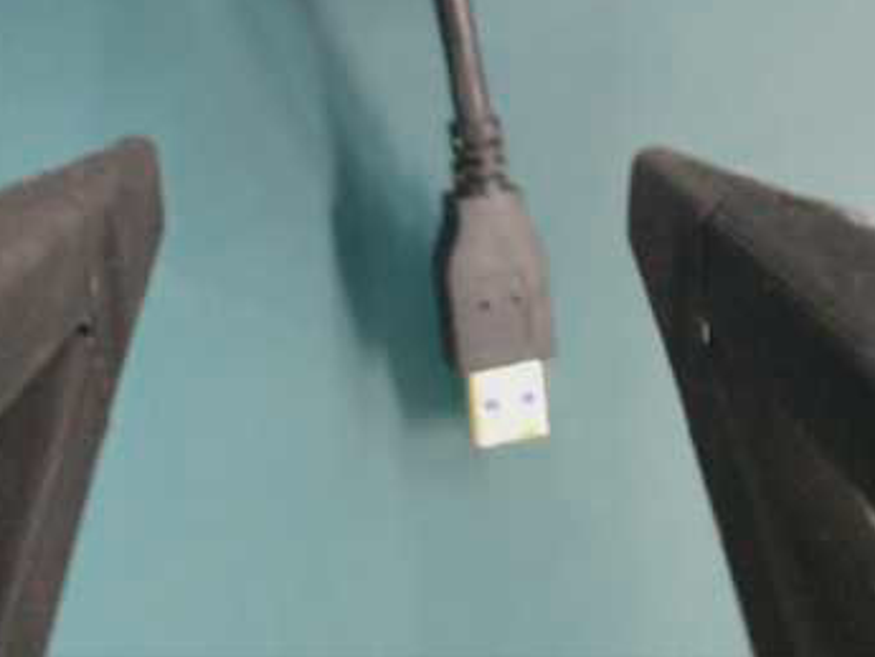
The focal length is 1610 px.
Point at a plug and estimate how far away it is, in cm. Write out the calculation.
Location: (493, 260)
Edge pixels: (481, 187), (513, 442)
Size in pixels = √((513 - 481)² + (442 - 187)²) = 257 px
Physical size ≈ 4.2 cm
Distance from the camera = focal length × physical size / size in pixels = 1610 × 4.2 / 257 = 26.3 cm
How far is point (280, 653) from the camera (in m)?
0.258
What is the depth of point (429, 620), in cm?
26.3
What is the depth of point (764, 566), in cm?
12.4
